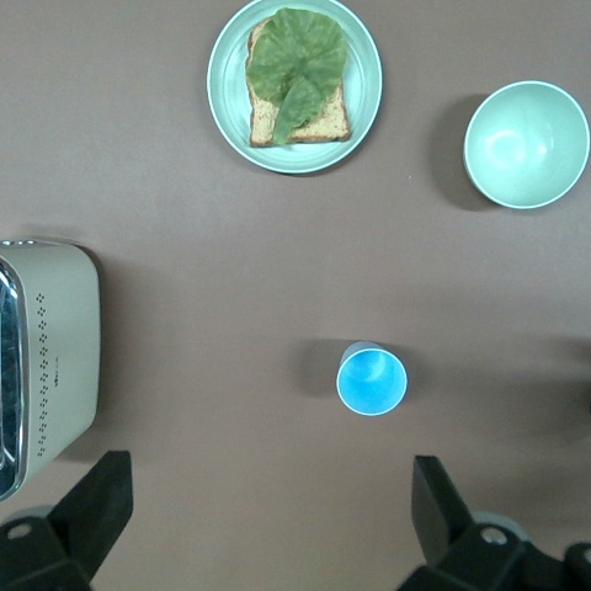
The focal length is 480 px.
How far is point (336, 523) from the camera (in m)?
0.641
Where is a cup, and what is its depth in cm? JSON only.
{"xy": [371, 376], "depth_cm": 59.2}
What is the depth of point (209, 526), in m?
0.645
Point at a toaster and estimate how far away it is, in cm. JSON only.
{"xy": [8, 308], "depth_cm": 43.2}
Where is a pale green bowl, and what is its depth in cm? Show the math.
Pixel: (527, 136)
Edge pixels: (526, 81), (526, 208)
Apparent span = 208 - 81 = 127 px
Physical span ~ 13.6 cm
Distance from the camera = focal length * physical span / apparent span = 480 * 13.6 / 127 = 51.4 cm
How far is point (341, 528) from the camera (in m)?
0.642
